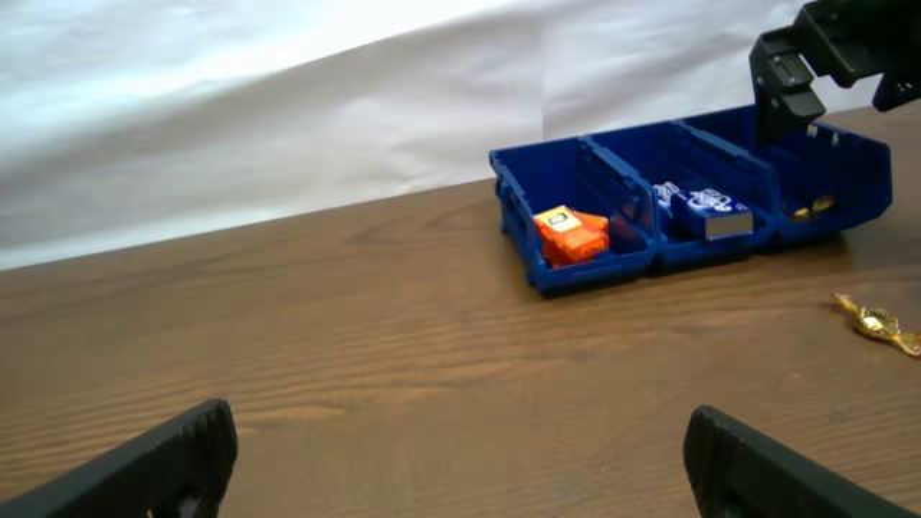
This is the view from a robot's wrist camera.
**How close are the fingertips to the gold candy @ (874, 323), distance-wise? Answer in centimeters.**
35.8

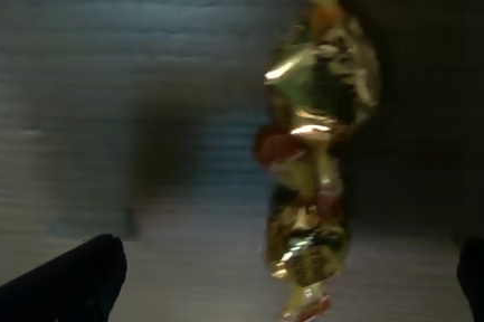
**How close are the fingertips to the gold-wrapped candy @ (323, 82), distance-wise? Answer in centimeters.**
5.0

